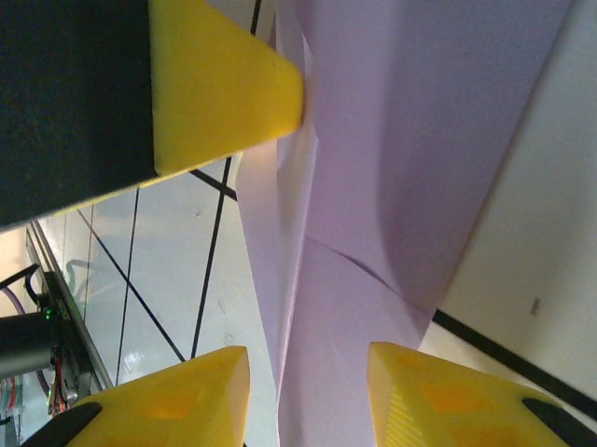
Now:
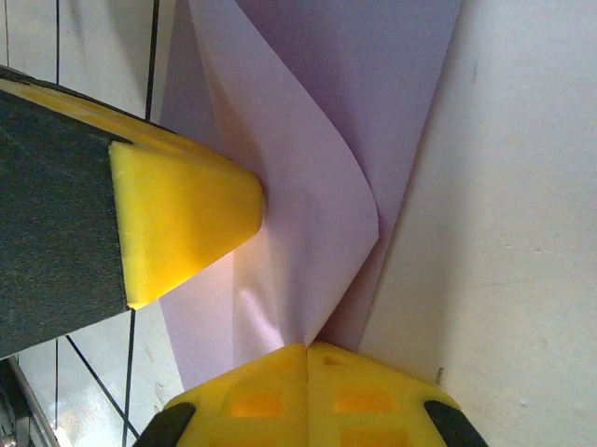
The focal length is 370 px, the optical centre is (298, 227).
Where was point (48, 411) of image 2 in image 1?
[109, 366]
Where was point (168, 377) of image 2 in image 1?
[241, 327]
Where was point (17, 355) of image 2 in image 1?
[84, 316]
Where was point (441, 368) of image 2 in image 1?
[538, 301]
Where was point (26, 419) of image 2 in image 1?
[88, 375]
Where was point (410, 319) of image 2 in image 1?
[507, 255]
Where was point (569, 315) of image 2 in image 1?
out of view
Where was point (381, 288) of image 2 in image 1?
[477, 226]
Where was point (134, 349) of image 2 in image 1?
[207, 303]
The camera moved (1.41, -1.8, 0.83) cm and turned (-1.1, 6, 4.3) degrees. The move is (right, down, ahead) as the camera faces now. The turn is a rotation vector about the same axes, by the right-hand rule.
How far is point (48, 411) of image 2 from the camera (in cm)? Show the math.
In image 1: (109, 366)
Lens distortion: small
With the camera's turn undone = (109, 366) rotated by (1.1, -6, -4.3) degrees = (71, 382)
Shift in y = 382 - 411 = -29 px
Pixels from centre = 382 - 227 = 155 px
Depth = (focal length * move down - pixels from centre * move ahead) / shift = (370 * (-1.8) - 155 * 0.83) / (-29) = (-666 - 128.65) / (-29) = -794.65 / (-29) = 27.4 cm
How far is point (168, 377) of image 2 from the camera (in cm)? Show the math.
In image 1: (241, 327)
Lens distortion: small
With the camera's turn undone = (241, 327) rotated by (1.1, -6, -4.3) degrees = (209, 327)
Shift in y = 327 - 377 = -50 px
Pixels from centre = 327 - 227 = 100 px
Depth = (focal length * move down - pixels from centre * move ahead) / shift = (370 * (-1.8) - 100 * 0.83) / (-50) = (-666 - 83) / (-50) = -749 / (-50) = 15.0 cm
